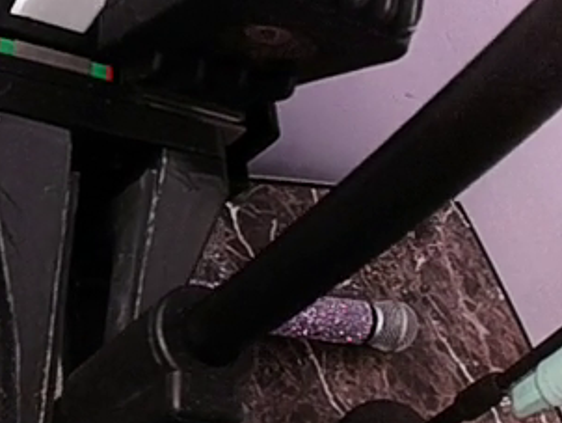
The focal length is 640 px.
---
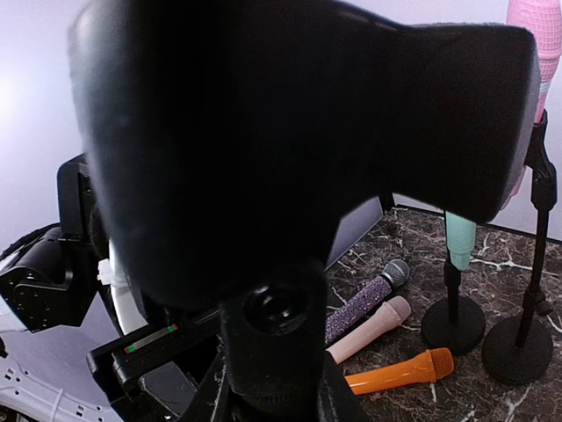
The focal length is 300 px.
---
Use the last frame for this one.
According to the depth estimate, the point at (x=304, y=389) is 2.9 in from the camera.
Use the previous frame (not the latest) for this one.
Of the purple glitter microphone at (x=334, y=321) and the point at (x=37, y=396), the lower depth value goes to the point at (x=37, y=396).
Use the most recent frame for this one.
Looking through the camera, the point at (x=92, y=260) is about 7.9 in away.
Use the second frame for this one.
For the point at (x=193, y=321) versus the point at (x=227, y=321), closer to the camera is the point at (x=227, y=321).
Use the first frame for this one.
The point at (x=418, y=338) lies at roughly 25.5 in from the camera.
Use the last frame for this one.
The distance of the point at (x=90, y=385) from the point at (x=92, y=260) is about 19.1 in.
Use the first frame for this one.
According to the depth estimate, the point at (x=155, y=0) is 3.5 in from the camera.
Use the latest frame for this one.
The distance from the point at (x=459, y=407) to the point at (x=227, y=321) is 16.5 in.
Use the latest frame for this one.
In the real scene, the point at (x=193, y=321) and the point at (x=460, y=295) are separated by 19.1 in, point to point.
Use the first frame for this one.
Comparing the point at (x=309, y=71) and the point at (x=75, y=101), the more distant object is the point at (x=75, y=101).
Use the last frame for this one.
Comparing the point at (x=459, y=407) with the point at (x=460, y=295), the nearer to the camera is the point at (x=459, y=407).
